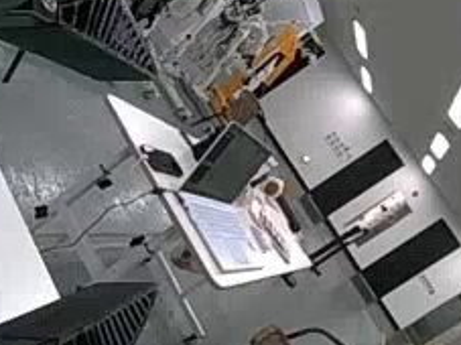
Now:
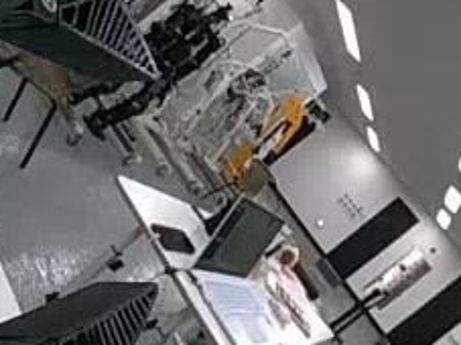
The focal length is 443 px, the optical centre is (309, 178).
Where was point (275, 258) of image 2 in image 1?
[259, 188]
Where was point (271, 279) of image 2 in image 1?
[255, 206]
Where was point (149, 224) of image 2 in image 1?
[138, 145]
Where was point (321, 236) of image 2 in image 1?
[307, 172]
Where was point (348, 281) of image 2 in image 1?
[329, 217]
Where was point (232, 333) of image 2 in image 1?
[216, 253]
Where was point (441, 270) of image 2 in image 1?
[421, 213]
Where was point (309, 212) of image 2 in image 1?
[296, 147]
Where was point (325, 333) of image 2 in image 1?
[304, 262]
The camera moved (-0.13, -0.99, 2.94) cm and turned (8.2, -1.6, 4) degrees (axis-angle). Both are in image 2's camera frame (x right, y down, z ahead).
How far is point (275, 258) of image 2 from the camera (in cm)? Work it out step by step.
Same point in image 1: (259, 188)
Lens distortion: small
With the camera's turn undone = (259, 188) rotated by (-8.2, 1.6, -4) degrees = (274, 255)
Disparity in y = 255 − 258 = -3 px, too small to triangulate
Depth by eye ≈ 198.3 cm
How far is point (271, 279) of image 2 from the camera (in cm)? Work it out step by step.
Same point in image 1: (255, 206)
Lens distortion: small
With the camera's turn undone = (255, 206) rotated by (-8.2, 1.6, -4) degrees = (271, 274)
Disparity in y = 274 − 279 = -5 px, too small to triangulate
Depth by eye ≈ 168.9 cm
